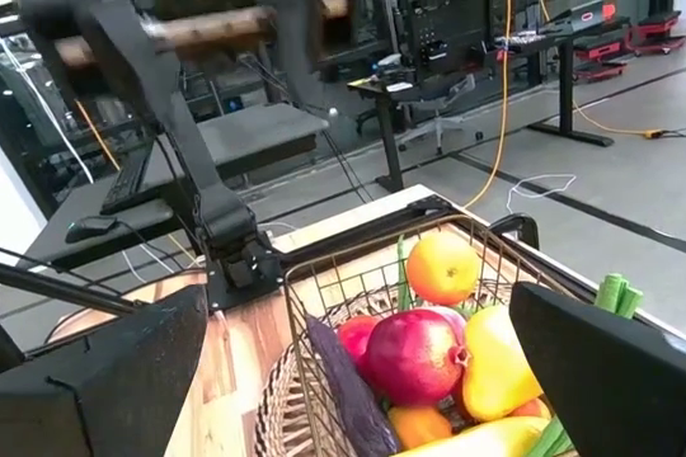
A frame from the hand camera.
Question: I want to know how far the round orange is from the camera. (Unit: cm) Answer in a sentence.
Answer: It's roughly 41.6 cm from the lens.

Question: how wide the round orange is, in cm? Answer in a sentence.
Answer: I'd put it at 7.6 cm.

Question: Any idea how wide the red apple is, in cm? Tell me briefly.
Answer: Something like 8.5 cm.

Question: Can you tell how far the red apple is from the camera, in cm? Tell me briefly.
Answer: Maybe 32.4 cm.

